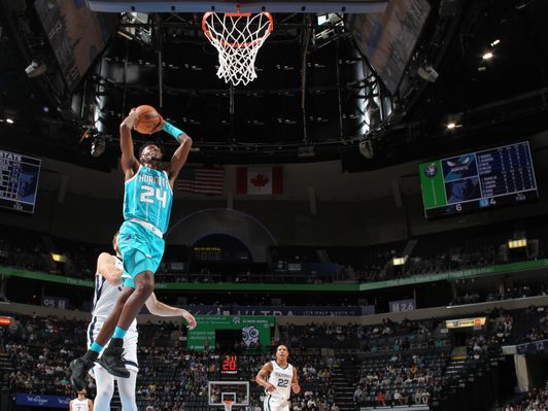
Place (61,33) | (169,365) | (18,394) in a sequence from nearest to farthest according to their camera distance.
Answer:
(61,33) < (18,394) < (169,365)

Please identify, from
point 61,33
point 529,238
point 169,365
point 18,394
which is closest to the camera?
point 61,33

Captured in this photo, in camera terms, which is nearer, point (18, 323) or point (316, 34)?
point (316, 34)

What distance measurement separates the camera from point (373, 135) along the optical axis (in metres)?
31.6

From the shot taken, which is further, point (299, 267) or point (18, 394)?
point (299, 267)

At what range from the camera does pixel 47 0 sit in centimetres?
1903

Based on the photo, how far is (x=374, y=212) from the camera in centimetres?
4878

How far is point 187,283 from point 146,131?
37553 millimetres

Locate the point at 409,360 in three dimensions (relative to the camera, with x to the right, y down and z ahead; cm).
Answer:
(747, 855, 3545)

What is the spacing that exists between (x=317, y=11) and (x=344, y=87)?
2202 cm

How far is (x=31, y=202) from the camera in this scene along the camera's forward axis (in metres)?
37.0

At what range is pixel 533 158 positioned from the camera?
129 ft

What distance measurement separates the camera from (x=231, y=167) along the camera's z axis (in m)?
45.0

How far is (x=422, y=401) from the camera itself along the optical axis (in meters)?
29.9

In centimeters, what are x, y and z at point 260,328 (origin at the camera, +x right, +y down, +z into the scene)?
(-88, 767, 3965)

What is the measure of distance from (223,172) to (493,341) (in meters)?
19.1

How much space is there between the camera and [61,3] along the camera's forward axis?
1936 centimetres

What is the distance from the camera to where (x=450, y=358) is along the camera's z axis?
34820 millimetres

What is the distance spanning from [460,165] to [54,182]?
2755 cm

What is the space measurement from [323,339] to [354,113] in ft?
44.8

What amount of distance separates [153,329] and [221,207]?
474 inches

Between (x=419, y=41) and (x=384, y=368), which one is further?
(x=384, y=368)

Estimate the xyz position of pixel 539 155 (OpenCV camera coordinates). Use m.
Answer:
(16.77, -3.18, 41.51)
